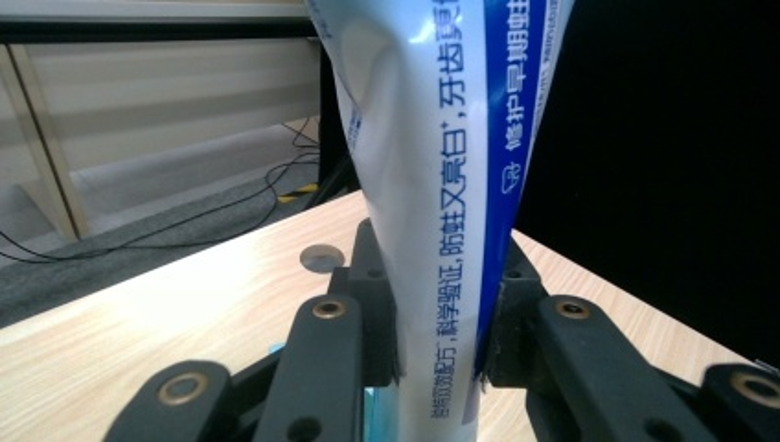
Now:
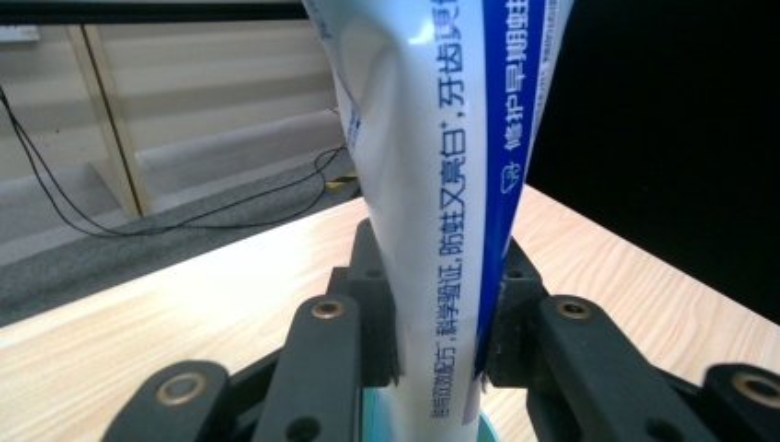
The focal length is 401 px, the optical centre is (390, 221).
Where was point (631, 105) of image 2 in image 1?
[552, 120]
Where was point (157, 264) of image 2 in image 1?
[97, 288]
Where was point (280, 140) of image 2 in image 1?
[229, 156]
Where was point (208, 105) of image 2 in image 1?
[150, 123]
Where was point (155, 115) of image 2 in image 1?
[92, 133]
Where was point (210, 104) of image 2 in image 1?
[152, 121]
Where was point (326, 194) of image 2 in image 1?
[278, 209]
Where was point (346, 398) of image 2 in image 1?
on the gripper
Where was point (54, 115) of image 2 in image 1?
out of view
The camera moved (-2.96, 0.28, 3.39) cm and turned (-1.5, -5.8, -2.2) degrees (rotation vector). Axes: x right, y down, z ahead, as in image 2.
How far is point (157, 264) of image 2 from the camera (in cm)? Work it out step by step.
Same point in image 1: (97, 288)
Lens distortion: small
Corrected for the turn = (97, 288) rotated by (1.5, 5.8, 2.2) degrees = (154, 264)
Parallax in x = 154 - 157 = -3 px, too small to triangulate
Depth by eye ≈ 125.1 cm
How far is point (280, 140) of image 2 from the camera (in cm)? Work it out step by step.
Same point in image 1: (229, 156)
Lens distortion: small
Corrected for the turn = (229, 156) rotated by (1.5, 5.8, 2.2) degrees = (277, 142)
Parallax in x = 277 - 280 = -3 px, too small to triangulate
Depth by eye ≈ 195.5 cm
